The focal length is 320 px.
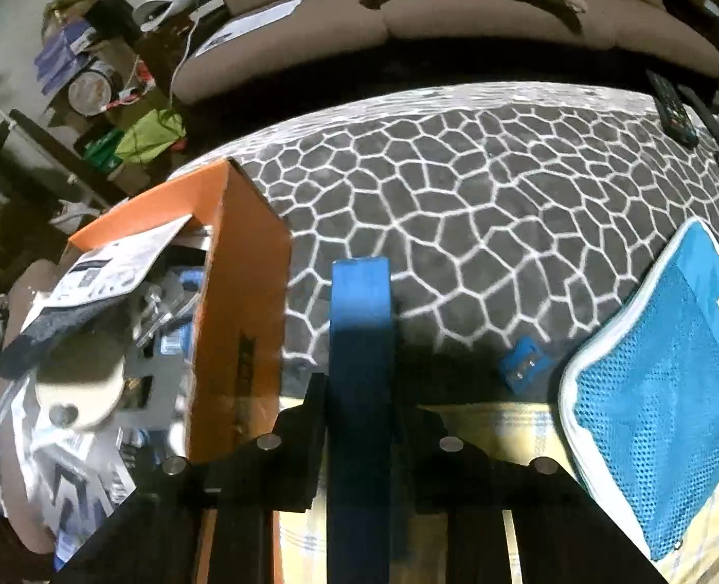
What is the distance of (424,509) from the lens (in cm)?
6.1

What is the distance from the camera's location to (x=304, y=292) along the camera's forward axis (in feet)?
0.741

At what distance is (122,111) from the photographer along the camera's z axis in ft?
2.498

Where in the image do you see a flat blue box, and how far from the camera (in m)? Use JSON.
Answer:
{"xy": [360, 349], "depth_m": 0.125}

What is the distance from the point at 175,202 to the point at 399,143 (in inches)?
7.59

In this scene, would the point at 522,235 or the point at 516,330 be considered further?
the point at 522,235

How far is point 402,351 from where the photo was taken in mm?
189

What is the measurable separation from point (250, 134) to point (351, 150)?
0.151m

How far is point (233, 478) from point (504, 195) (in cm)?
23.8

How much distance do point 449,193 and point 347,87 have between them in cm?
70.7

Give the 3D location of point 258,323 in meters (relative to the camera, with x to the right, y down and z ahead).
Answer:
(-0.059, 0.018, 0.179)

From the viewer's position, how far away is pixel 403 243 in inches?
8.67

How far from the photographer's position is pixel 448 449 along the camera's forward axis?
0.250ft

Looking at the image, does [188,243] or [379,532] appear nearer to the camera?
[379,532]

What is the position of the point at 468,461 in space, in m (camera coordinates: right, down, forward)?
(0.029, 0.045, 0.072)

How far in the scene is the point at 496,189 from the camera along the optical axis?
0.218 meters

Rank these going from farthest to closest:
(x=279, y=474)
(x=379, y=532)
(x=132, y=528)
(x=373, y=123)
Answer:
(x=373, y=123), (x=379, y=532), (x=279, y=474), (x=132, y=528)

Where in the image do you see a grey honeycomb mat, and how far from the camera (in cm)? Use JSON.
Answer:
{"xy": [495, 190], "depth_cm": 21.8}

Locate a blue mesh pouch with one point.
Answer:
[675, 412]

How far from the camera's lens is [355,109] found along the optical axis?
0.300 metres
